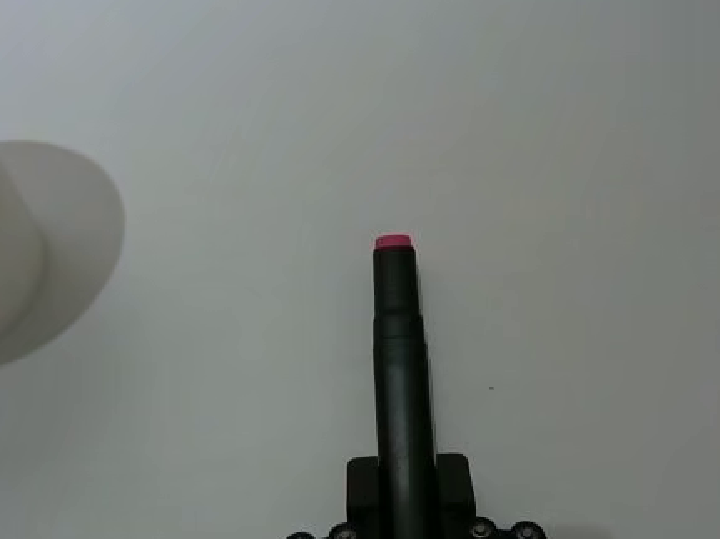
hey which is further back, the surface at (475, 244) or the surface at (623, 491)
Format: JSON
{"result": "surface at (475, 244)"}
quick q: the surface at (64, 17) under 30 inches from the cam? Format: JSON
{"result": true}
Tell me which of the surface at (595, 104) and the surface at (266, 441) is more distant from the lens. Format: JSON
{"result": "surface at (595, 104)"}
